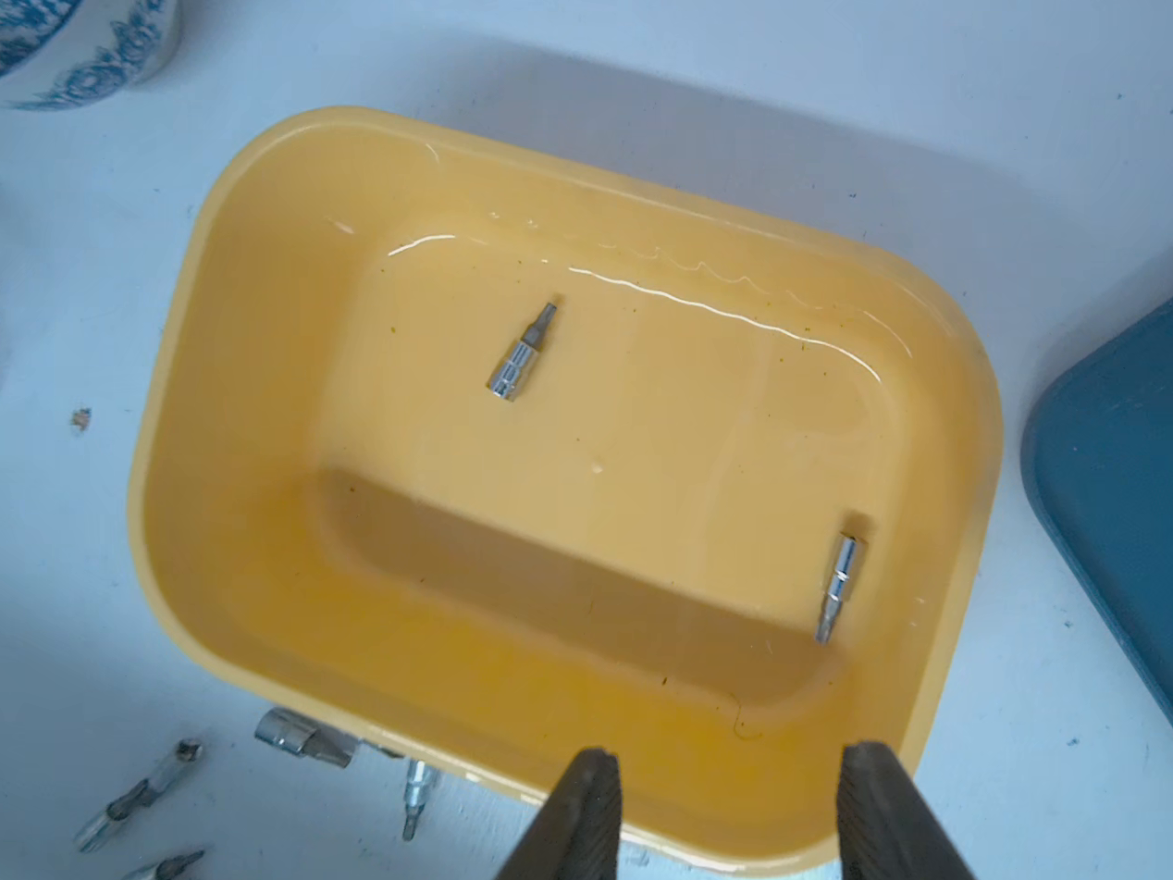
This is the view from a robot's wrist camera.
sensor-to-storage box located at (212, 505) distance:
223 mm
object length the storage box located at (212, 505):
252 mm
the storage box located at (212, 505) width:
171 mm
